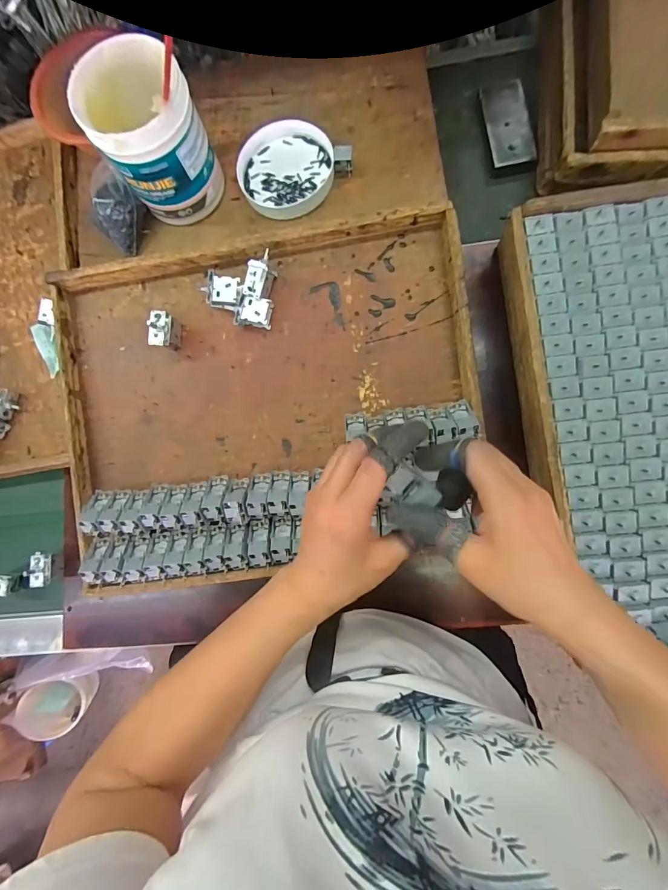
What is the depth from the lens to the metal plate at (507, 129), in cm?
51.5
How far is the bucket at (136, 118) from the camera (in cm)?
45.9
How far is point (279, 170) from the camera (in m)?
0.498
